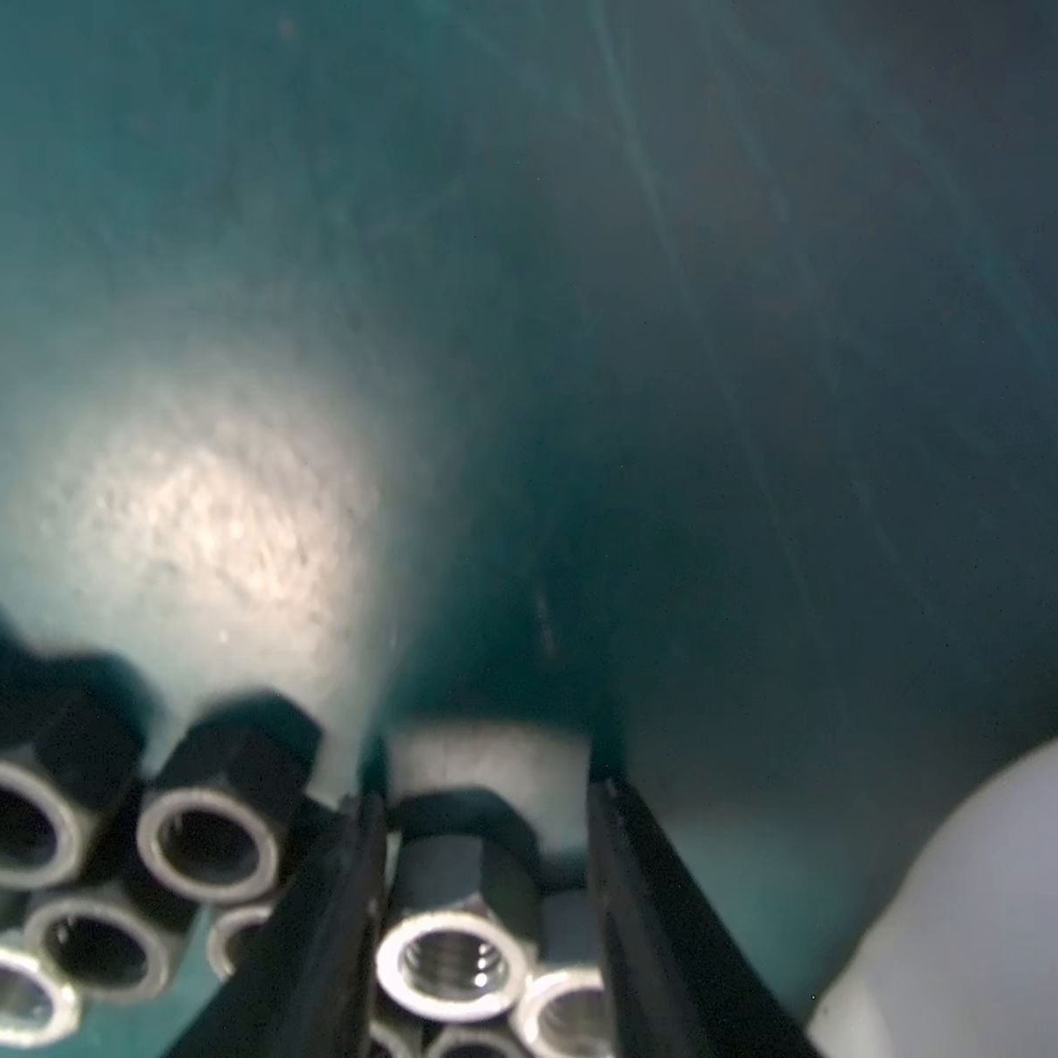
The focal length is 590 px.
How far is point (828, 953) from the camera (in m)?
0.102
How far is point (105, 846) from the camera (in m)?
0.093
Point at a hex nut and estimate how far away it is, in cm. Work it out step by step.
Position in the image: (219, 802)
Endpoints: (146, 790), (287, 830)
Apparent size = sqrt((287 - 146)^2 + (830 - 790)^2) = 147 px
Real size: about 2.0 cm
Depth = focal length * real size / apparent size = 590 * 2.0 / 147 = 8.0 cm
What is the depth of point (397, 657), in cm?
8.5
